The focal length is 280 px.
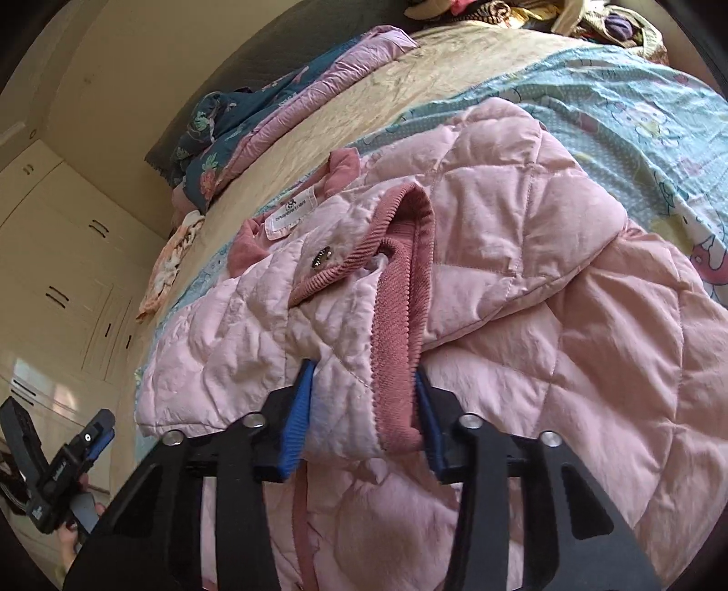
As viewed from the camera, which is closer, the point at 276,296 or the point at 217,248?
the point at 276,296

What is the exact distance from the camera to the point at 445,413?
8.2 centimetres

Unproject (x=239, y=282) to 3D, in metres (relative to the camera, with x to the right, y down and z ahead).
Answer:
(-0.096, -0.012, 0.205)

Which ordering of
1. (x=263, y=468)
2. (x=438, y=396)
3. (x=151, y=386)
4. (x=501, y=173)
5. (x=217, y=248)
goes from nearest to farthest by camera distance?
1. (x=263, y=468)
2. (x=438, y=396)
3. (x=501, y=173)
4. (x=151, y=386)
5. (x=217, y=248)

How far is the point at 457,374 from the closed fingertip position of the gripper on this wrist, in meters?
0.047

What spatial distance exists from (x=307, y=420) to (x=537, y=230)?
5.57 inches

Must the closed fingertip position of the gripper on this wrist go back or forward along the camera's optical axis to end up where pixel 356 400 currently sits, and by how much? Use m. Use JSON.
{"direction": "back", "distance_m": 0.031}

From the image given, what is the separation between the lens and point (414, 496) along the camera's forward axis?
0.352ft

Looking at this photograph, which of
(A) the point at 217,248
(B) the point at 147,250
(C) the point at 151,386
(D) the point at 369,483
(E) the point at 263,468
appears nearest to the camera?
(E) the point at 263,468

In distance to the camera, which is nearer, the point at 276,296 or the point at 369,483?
the point at 369,483

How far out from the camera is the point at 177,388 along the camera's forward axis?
185 mm

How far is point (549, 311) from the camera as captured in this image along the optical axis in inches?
4.69

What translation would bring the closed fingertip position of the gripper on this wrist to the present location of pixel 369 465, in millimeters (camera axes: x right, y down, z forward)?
(3, 54, 3)

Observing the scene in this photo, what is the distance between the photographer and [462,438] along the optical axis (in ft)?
0.231

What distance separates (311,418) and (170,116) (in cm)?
245.9

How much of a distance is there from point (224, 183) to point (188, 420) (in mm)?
1206

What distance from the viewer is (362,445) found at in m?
0.093

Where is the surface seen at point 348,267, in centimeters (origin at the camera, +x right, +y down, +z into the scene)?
(-0.6, -1.4, 12.9)

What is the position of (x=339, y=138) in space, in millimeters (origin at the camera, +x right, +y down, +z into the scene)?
(-47, -333, 515)

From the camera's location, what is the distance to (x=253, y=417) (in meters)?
0.078

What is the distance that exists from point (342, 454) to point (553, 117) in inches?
14.23

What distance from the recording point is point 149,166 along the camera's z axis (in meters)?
1.690

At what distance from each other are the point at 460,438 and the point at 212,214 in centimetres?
117.0

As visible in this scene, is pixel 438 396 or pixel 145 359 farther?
pixel 145 359

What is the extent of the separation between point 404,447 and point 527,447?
4.3 cm

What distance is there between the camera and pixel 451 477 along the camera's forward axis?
0.203 feet

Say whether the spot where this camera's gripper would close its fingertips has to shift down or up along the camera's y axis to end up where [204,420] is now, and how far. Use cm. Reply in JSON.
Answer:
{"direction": "down", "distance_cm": 4.7}
